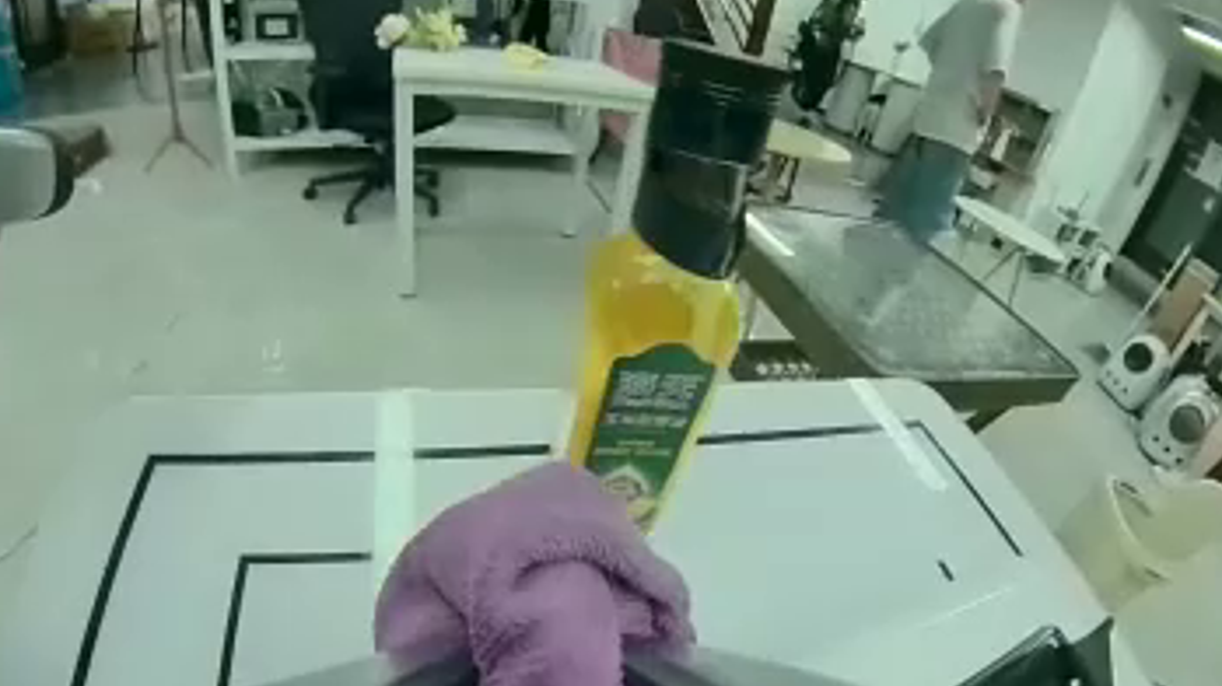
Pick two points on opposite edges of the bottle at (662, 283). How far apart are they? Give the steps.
Real size ≈ 4.4 cm
Opposite edges: (591, 270), (735, 298)
Apparent size = √((735 − 591)² + (298 − 270)²) = 147 px
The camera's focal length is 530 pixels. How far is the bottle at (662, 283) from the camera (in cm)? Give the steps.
Depth = focal length × real size / apparent size = 530 × 4.4 / 147 = 15.9 cm
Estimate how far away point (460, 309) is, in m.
1.827
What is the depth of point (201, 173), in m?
2.488
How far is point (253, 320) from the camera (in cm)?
162.8
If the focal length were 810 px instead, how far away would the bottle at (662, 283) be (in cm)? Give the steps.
Depth = focal length × real size / apparent size = 810 × 4.4 / 147 = 24.2 cm
